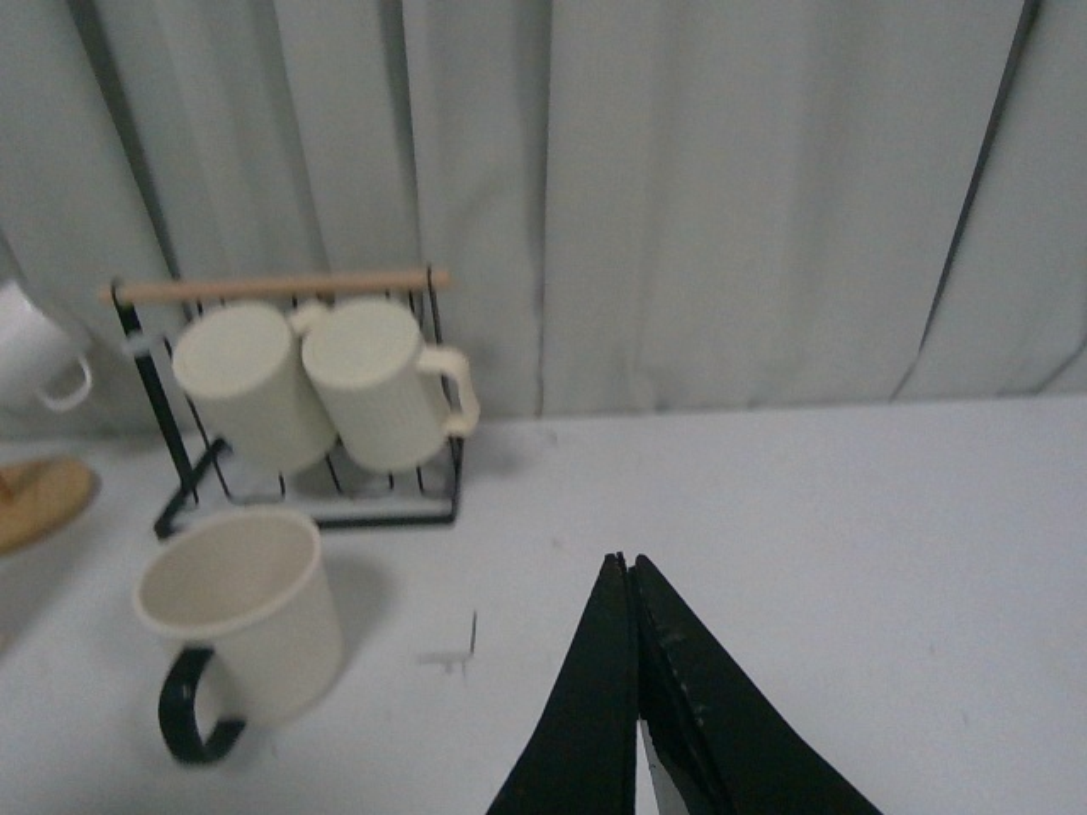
If you were aiming the camera, would you swing it left or right to put the cup dead centre?
=> left
Panning which way, left or right, would carry the cup out of view before it ever reaches the centre?
=> right
